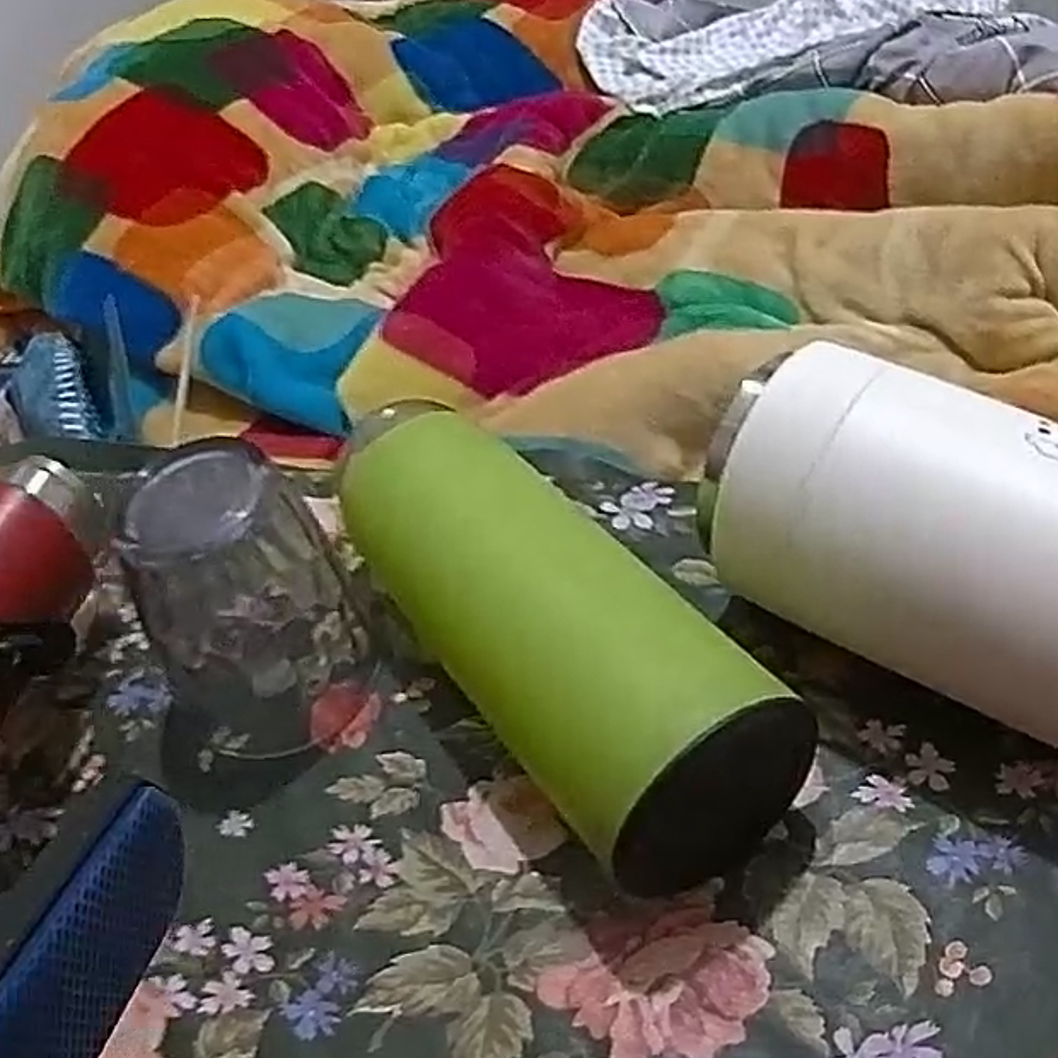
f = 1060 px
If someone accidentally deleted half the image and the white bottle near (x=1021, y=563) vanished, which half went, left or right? right
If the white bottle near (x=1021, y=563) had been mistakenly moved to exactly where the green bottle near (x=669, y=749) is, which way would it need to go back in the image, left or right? right
